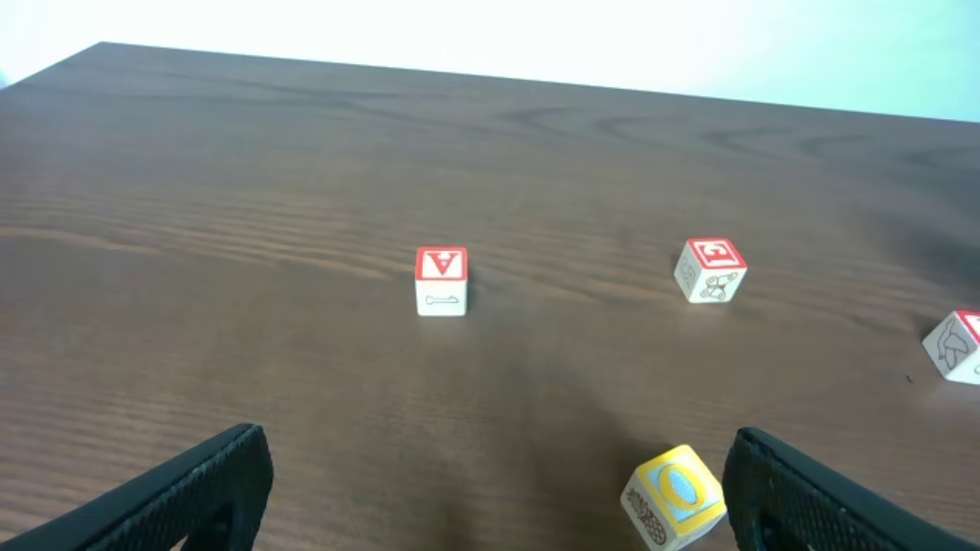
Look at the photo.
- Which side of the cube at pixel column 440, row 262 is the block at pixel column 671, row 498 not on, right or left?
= left
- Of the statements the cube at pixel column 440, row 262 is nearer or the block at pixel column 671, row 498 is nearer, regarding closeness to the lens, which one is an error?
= the cube is nearer
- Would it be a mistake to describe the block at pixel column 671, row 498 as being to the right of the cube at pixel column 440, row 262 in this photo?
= no
